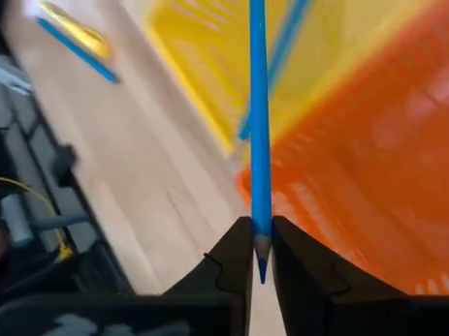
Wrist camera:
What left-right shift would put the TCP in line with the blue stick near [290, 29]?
right: 0.027 meters

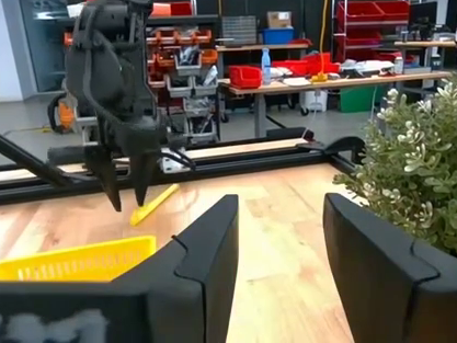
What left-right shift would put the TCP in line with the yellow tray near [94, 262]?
left: 0.165 meters

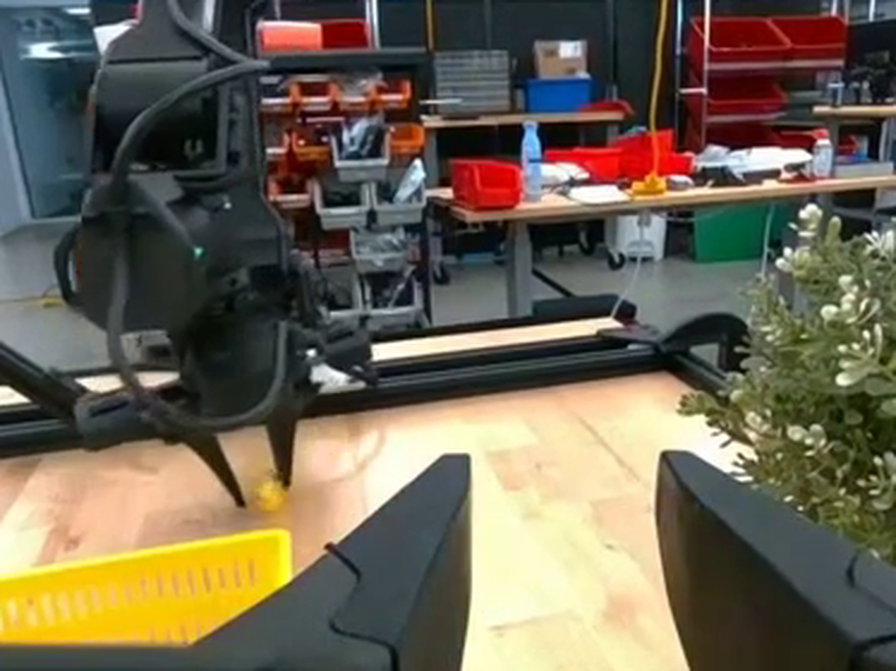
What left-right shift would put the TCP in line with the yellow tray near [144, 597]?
left: 0.171 meters

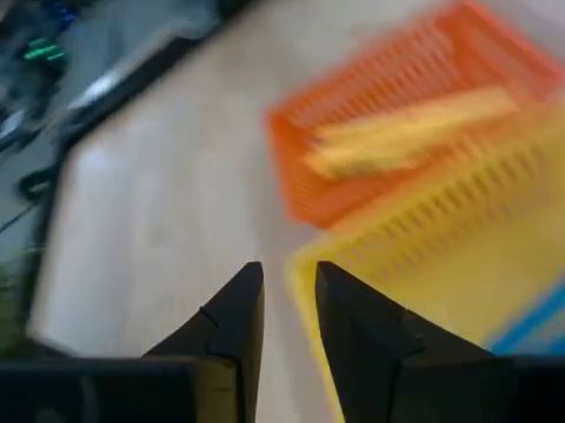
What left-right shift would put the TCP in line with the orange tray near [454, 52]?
right: 0.127 meters

